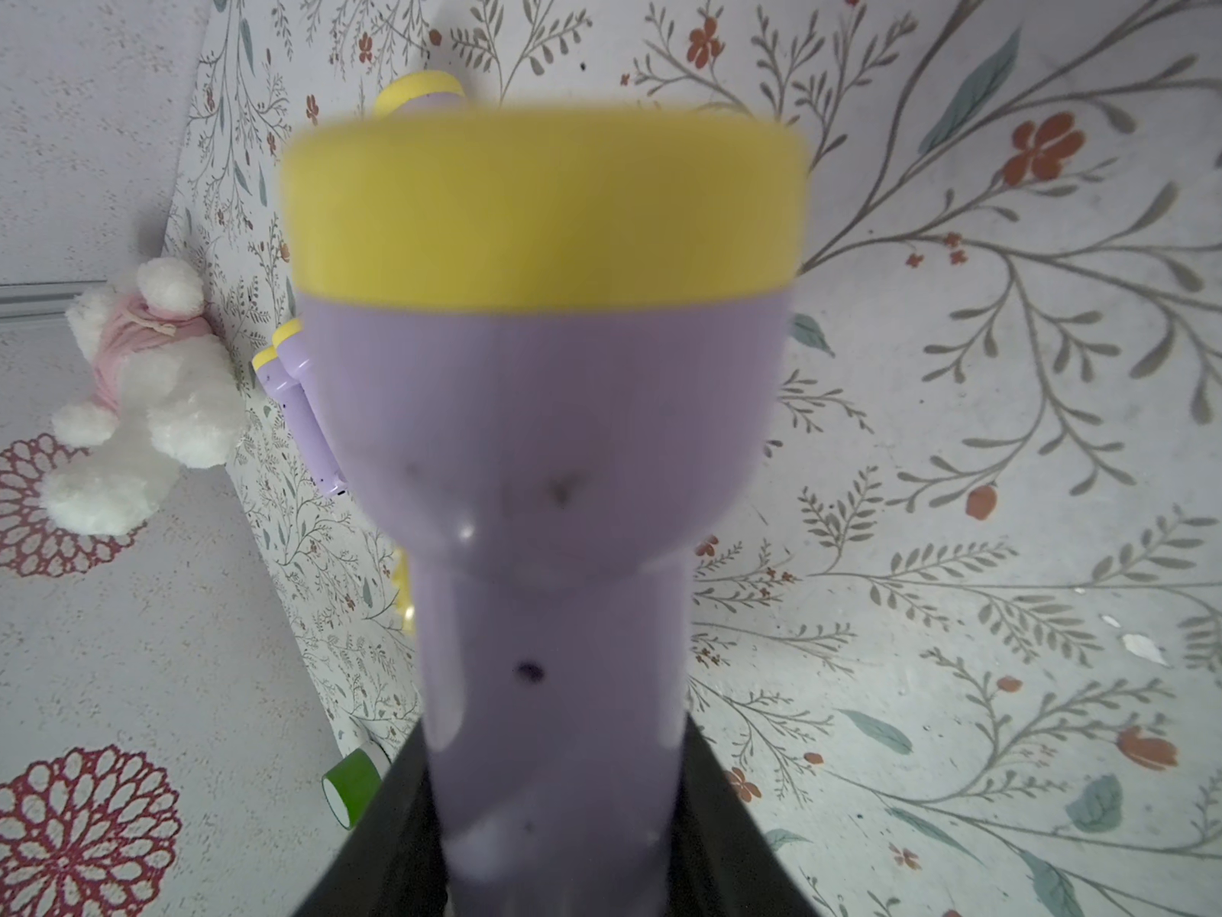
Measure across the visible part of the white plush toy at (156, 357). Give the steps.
Physical size ~ 24.8 cm
Endpoints: (133, 528), (171, 258)
Size in the image = sqrt((171 - 133)**2 + (528 - 258)**2) = 273 px
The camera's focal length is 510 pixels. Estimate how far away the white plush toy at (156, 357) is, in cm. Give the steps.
Distance = focal length * physical size / size in the image = 510 * 24.8 / 273 = 46.3 cm
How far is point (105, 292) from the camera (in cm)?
55.0
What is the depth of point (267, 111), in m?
0.38
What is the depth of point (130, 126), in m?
0.50
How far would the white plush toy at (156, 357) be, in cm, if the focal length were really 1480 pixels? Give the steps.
Distance = focal length * physical size / size in the image = 1480 * 24.8 / 273 = 134.4 cm
